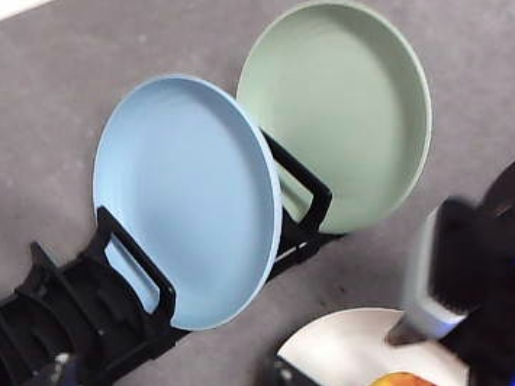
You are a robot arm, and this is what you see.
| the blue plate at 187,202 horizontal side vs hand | right |
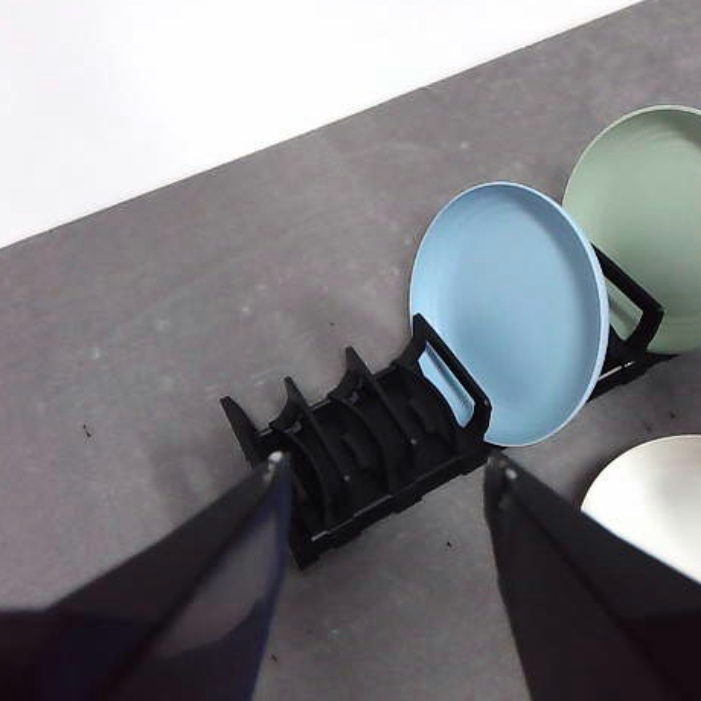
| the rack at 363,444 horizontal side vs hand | left |
